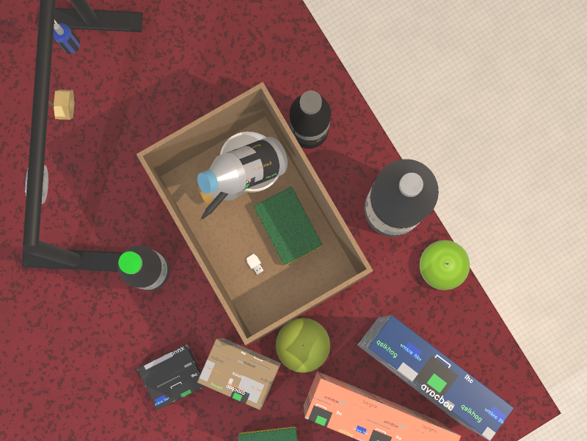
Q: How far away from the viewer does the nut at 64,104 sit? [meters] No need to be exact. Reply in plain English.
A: The nut at 64,104 sits 1.6 m from the camera.
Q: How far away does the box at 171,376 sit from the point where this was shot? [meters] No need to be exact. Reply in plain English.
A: The distance from the camera to the box at 171,376 is 1.8 m.
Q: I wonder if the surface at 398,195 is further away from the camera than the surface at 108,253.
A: No
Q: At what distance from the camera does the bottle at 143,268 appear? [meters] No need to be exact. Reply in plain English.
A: The estimated depth of the bottle at 143,268 from the camera is 1.7 m.
